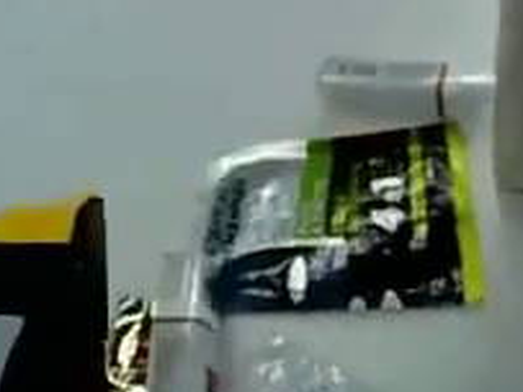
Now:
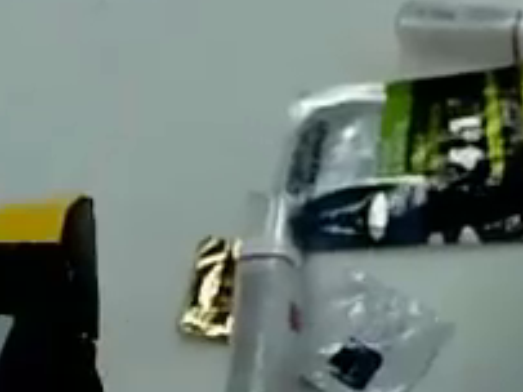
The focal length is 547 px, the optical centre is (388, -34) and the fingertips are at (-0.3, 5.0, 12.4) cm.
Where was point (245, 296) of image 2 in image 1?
[161, 360]
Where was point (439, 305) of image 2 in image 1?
[361, 371]
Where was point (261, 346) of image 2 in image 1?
out of view
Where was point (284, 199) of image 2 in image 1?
[200, 262]
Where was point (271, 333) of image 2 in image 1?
out of view
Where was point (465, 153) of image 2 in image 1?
[386, 214]
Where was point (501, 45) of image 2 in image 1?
[425, 102]
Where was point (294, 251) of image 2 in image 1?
[211, 314]
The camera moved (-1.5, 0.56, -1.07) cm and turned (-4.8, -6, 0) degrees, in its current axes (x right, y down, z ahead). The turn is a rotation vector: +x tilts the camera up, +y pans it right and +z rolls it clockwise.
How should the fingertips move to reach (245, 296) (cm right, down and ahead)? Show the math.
Match in image 1: (161, 360)
Lens distortion: too large to triangulate
Depth ≈ 21.5 cm
Right of the camera ≈ -6.7 cm
Down from the camera ≈ 15.3 cm
From the fingertips = (right, down, depth) - fingertips = (-6.7, 15.3, 21.5) - (-0.3, 5.0, 12.4) = (-6.4, 10.3, 9.1) cm
If I closed now, would that point be between the fingertips? no
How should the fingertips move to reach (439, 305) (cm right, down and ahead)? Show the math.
Match in image 1: (361, 371)
Lens distortion: too large to triangulate
Depth ≈ 22.6 cm
Right of the camera ≈ 2.4 cm
Down from the camera ≈ 16.3 cm
From the fingertips = (right, down, depth) - fingertips = (2.4, 16.3, 22.6) - (-0.3, 5.0, 12.4) = (2.7, 11.3, 10.2) cm
If I closed now, would that point be between the fingertips? no
